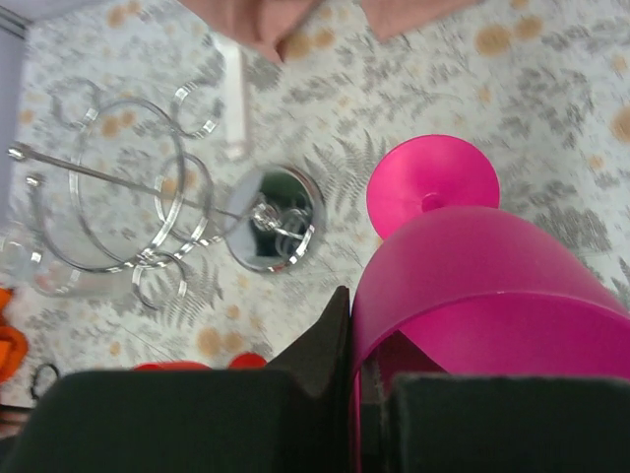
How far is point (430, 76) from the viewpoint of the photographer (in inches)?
19.99

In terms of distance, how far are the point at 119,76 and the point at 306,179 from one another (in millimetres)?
421

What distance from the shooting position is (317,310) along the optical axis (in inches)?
20.91

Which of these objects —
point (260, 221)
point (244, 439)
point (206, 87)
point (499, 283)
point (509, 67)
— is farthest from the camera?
point (206, 87)

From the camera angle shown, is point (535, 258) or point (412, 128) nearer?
point (535, 258)

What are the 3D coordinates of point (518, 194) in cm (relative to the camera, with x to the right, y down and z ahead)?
(22.2, -4.6, 44.4)

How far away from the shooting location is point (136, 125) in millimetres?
719

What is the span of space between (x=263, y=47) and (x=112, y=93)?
316mm

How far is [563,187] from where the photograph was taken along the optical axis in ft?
1.393

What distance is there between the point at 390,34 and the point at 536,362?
497mm

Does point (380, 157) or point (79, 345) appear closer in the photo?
point (380, 157)

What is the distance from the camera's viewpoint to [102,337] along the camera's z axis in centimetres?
68.5

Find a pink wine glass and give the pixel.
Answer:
(488,296)

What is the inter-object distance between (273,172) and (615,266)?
413 mm

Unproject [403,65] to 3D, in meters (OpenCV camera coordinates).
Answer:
(0.111, -0.214, 0.526)

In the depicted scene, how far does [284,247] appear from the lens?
1.805 feet

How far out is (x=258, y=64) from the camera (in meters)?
0.626

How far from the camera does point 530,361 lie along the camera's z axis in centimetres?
12.6
